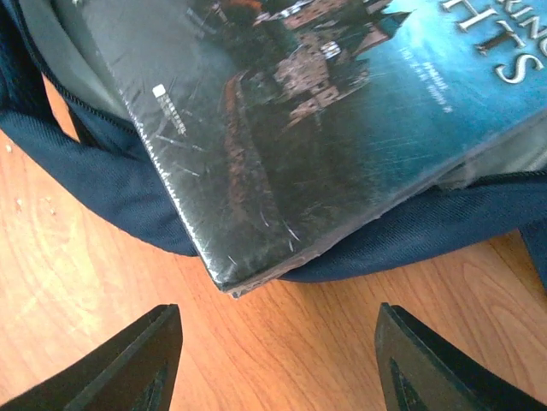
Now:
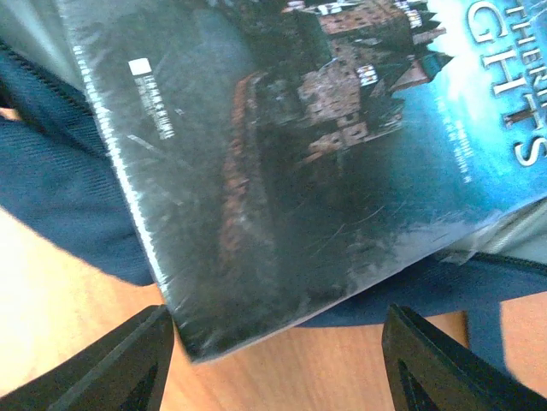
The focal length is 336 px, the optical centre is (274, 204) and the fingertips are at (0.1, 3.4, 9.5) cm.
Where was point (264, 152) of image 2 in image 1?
[254, 127]
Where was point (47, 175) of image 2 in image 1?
[116, 180]
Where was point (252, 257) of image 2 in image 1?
[255, 204]
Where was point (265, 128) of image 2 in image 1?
[252, 110]
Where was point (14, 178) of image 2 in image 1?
[95, 185]
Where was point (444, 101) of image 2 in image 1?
[409, 50]
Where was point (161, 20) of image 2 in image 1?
[169, 58]
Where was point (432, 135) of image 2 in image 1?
[401, 80]
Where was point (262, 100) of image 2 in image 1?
[247, 90]
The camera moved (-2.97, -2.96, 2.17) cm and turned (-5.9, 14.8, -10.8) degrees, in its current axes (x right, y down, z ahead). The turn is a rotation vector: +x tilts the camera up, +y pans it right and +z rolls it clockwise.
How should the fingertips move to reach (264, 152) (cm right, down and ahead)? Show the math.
Match in image 1: (254, 127)
Lens distortion: small
Corrected for the turn = (254, 127) rotated by (5.9, -14.8, 10.8) degrees = (182, 74)
Disparity in x = 182 − 264 = -82 px
Pixels from centre = 182 − 274 = -92 px
Depth = (focal length × move right − pixels from centre × move ahead) / disparity = (336 × (-2.97) − (-92) × 2.17) / (-82) = (-997.92 − (-199.64)) / (-82) = -798.28 / (-82) = 9.7 cm
Right of the camera = (x − centre x) × depth / focal length = (264 − 274) × 9.7 / 336 = -0.3 cm
Down from the camera = (y − centre y) × depth / focal length = (152 − 204) × 9.7 / 336 = -1.5 cm
From the fingertips = (right, down, depth) − fingertips = (-0.3, -1.5, 9.7) − (0.1, 3.4, 9.5) = (-0.4, -4.9, 0.2) cm
Between the fingers? no
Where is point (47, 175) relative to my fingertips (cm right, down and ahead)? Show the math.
Match in image 1: (116, 180)
Lens distortion: small
Corrected for the turn = (116, 180) rotated by (5.9, -14.8, 10.8) degrees = (1, 93)
Disparity in y = 93 − 175 = -82 px
Pixels from centre = 93 − 204 = -111 px
Depth = (focal length × move down − pixels from centre × move ahead) / disparity = (336 × (-2.96) − (-111) × 2.17) / (-82) = (-994.56 − (-240.87)) / (-82) = -753.69 / (-82) = 9.2 cm
Right of the camera = (x − centre x) × depth / focal length = (47 − 274) × 9.2 / 336 = -6.2 cm
Down from the camera = (y − centre y) × depth / focal length = (175 − 204) × 9.2 / 336 = -0.8 cm
From the fingertips = (right, down, depth) − fingertips = (-6.2, -0.8, 9.2) − (0.1, 3.4, 9.5) = (-6.3, -4.2, -0.3) cm
Between the fingers? no
